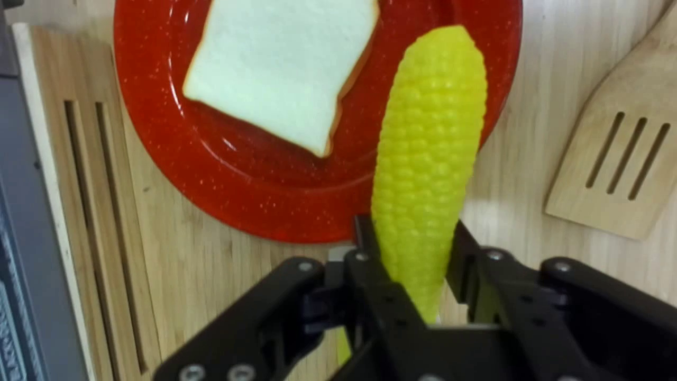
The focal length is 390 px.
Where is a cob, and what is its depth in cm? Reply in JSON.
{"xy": [430, 121], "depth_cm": 12.8}
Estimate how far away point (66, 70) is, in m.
0.28
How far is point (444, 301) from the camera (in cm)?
26.0
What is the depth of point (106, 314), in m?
0.30
